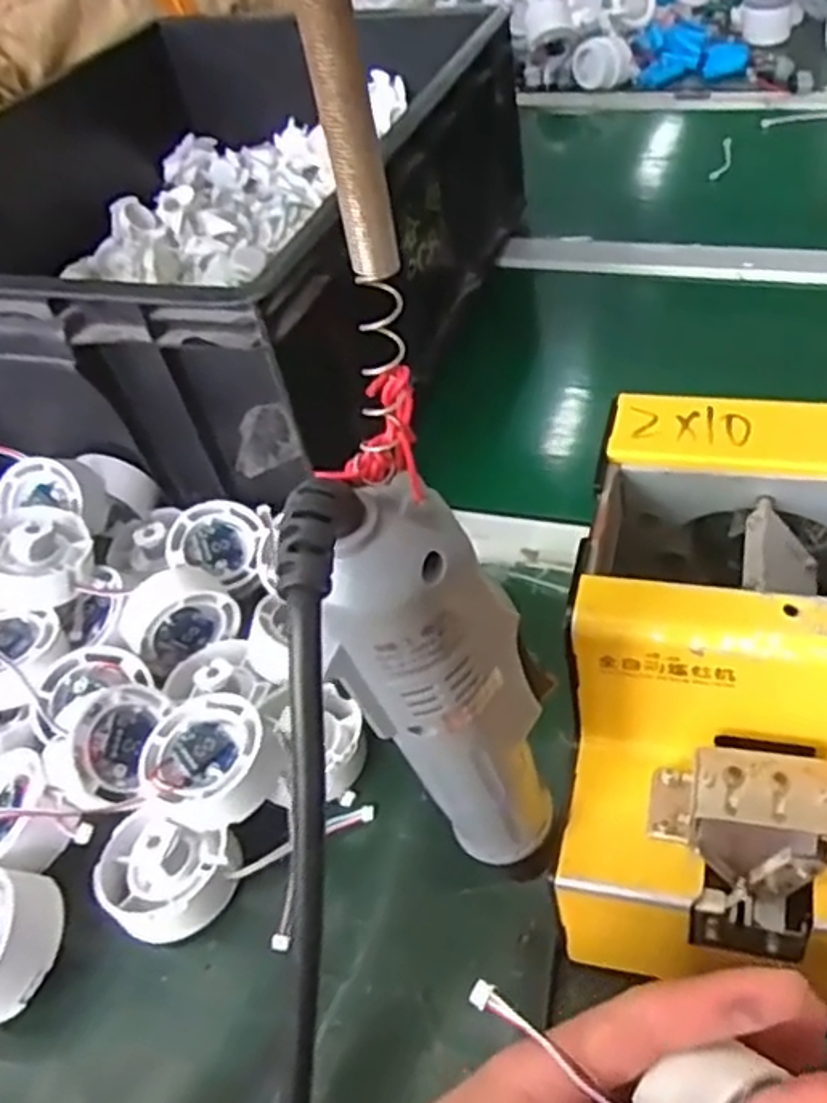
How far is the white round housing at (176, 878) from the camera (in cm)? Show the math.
Edges: (92, 877), (238, 877)
Actual size ≈ 6.1 cm
Apparent size = 238 - 92 = 146 px
Focal length ≈ 900 px
Depth = focal length · actual size / apparent size = 900 · 6.1 / 146 = 37.6 cm
